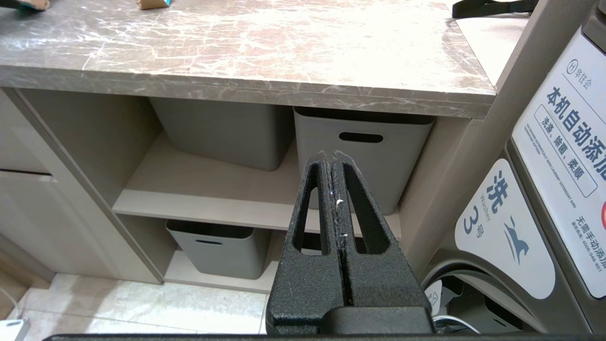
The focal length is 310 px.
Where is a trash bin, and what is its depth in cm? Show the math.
Pixel: (224, 247)
Edges: (178, 244), (266, 255)
Size in pixels = sqrt((266 - 178)**2 + (255 - 244)**2) = 89 px
Real size ~ 27.3 cm
Depth = focal length * real size / size in pixels = 310 * 27.3 / 89 = 95.1 cm
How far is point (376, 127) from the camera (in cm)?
54.9
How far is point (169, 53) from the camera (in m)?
0.452
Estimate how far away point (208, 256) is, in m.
0.967
